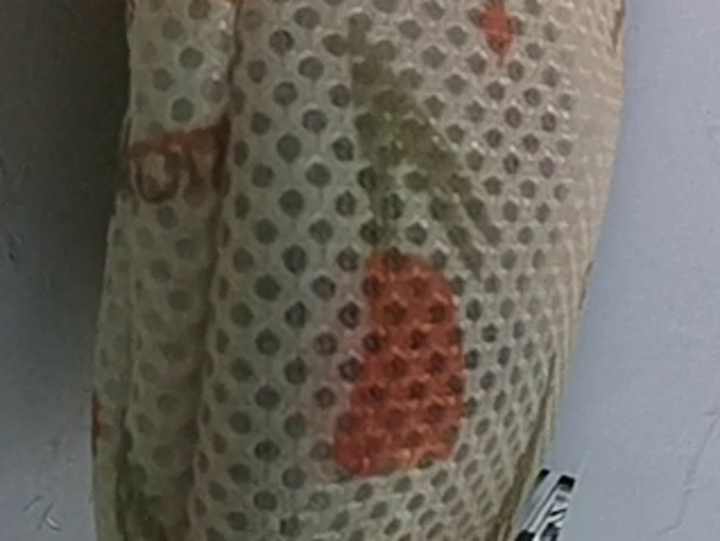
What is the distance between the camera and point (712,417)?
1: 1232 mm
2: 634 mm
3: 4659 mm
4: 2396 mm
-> 2
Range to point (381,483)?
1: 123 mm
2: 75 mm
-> 2
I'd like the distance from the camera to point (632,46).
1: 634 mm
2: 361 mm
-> 1
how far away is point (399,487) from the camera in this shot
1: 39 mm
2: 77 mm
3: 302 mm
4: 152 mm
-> 2
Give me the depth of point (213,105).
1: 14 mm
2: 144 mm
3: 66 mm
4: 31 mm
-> 3
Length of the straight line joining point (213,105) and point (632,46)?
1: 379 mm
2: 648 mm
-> 2
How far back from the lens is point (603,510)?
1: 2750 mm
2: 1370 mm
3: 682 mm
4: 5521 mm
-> 3
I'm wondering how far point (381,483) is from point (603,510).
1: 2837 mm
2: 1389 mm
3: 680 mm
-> 3
